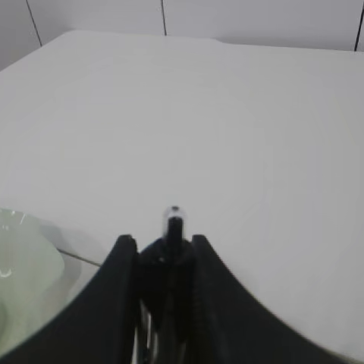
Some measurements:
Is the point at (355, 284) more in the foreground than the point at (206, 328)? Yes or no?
no
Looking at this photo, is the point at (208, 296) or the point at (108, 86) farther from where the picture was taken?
the point at (108, 86)
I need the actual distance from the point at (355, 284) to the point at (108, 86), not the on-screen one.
about 0.540 metres
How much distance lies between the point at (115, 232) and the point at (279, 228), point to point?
about 0.178 metres
